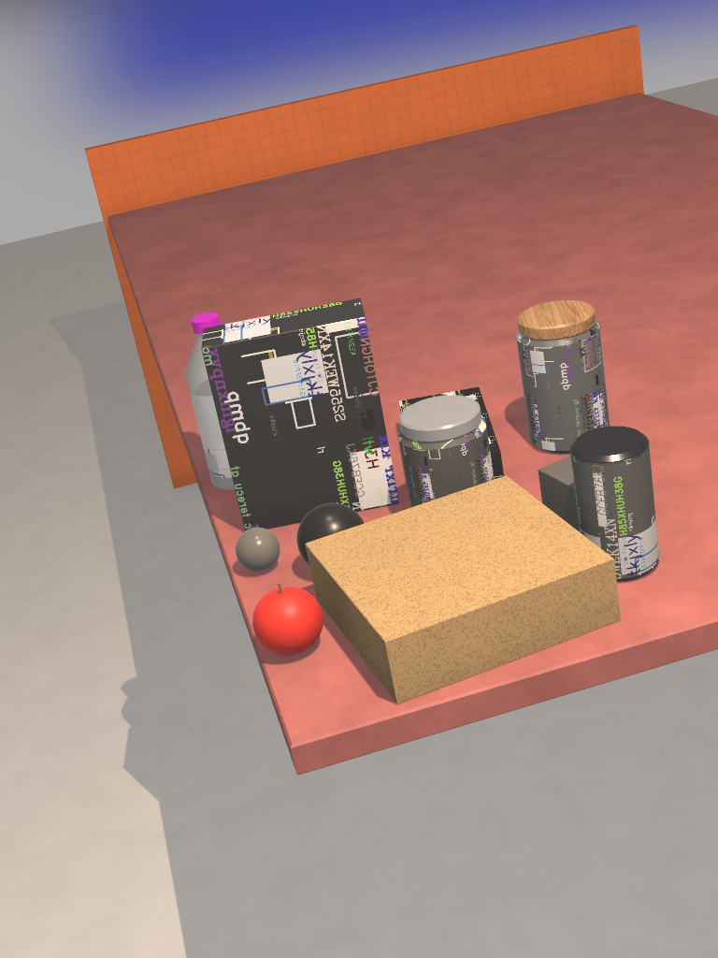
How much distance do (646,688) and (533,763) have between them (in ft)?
0.791

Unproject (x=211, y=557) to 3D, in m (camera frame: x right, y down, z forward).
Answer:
(-0.299, 0.158, 2.728)

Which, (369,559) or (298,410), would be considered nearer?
(369,559)

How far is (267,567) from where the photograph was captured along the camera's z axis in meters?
1.283

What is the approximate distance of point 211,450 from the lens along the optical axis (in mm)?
1463

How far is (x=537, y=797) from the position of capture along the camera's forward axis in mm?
1899

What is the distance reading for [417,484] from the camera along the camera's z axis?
1.276m

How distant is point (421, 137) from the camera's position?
113.56 inches

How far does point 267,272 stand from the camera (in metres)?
2.209

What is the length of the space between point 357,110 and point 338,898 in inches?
66.60

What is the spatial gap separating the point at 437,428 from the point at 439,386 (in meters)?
0.403

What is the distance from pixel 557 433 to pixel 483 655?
388 millimetres

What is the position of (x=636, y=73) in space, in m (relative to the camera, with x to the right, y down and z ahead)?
(0.607, -0.888, 2.945)

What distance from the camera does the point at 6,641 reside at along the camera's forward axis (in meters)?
2.566

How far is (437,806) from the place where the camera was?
6.294 feet

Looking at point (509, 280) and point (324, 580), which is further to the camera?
point (509, 280)

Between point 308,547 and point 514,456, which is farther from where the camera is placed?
point 514,456
